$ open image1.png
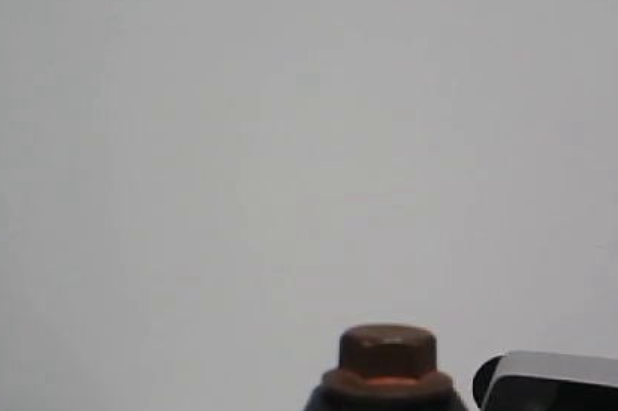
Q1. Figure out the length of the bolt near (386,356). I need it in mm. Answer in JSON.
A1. {"value_mm": 14}

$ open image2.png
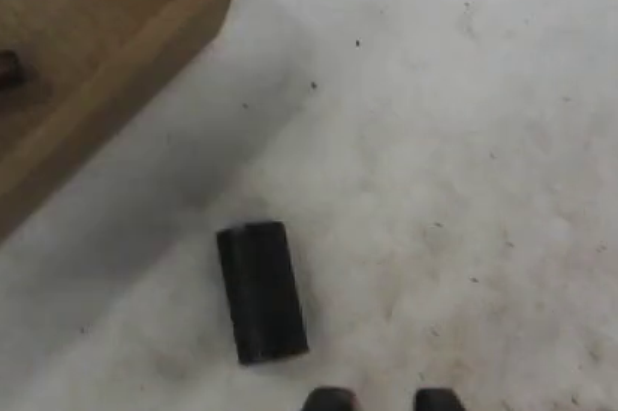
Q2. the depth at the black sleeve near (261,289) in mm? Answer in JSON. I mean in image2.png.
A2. {"value_mm": 199}

